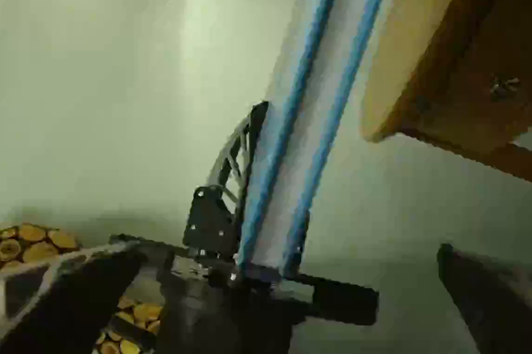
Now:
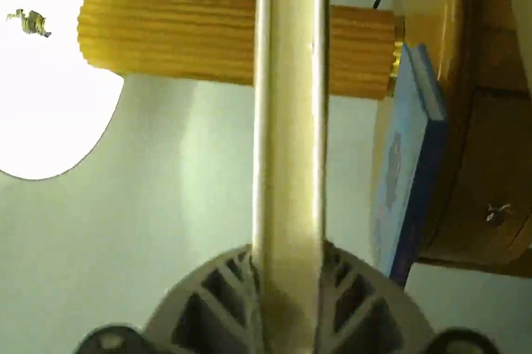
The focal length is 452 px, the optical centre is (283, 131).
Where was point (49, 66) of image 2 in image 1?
out of view
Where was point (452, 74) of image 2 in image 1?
out of view
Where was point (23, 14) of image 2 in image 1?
out of view
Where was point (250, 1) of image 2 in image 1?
out of view
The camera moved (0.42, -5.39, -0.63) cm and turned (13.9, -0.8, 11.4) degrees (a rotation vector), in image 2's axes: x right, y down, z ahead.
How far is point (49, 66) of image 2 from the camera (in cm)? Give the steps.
Match in image 1: out of view, so can't triangulate
Depth by eye ≈ 85.8 cm
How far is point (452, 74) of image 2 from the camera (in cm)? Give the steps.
Match in image 1: out of view, so can't triangulate
Depth by eye ≈ 34.6 cm
